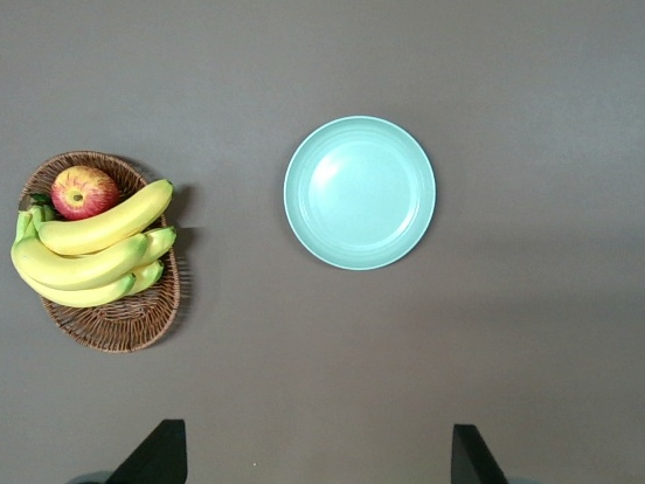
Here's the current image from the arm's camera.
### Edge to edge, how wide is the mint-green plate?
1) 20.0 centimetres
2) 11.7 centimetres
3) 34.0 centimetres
1

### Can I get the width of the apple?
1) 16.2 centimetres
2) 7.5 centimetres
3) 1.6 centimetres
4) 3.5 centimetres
2

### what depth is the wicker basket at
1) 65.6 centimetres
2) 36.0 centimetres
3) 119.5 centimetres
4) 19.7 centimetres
1

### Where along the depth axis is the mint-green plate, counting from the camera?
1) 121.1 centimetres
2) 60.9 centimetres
2

